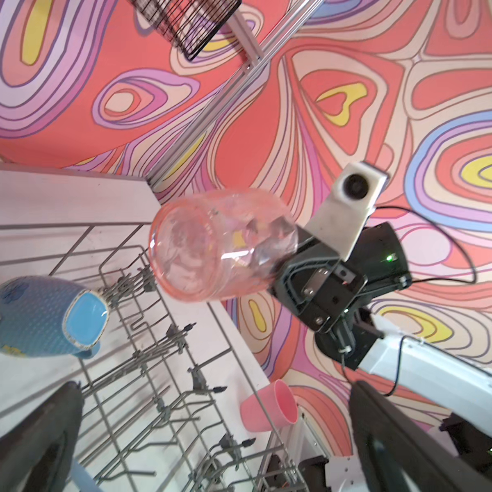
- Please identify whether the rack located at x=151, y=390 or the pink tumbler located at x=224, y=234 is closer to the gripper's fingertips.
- the pink tumbler
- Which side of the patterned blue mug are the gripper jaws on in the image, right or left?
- right
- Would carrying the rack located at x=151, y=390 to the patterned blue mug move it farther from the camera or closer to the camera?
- closer
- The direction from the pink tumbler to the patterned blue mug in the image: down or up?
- down
